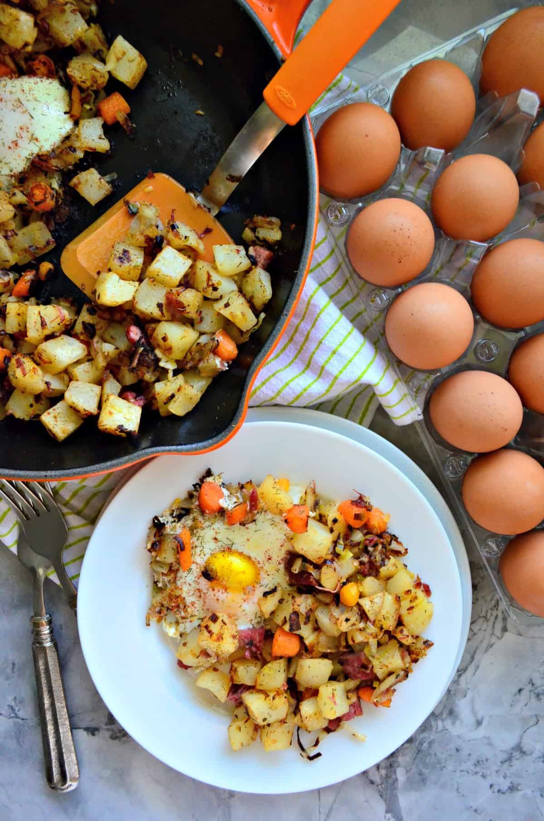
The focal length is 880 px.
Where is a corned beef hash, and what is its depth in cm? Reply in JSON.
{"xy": [285, 606], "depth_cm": 49.1}
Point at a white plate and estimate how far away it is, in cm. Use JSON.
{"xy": [173, 691], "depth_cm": 51.0}
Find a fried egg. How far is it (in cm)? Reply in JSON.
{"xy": [226, 569], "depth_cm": 48.3}
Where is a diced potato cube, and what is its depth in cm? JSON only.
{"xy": [126, 62], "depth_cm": 46.9}
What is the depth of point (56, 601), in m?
0.53
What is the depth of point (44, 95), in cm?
46.5
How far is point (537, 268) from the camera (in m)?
0.45
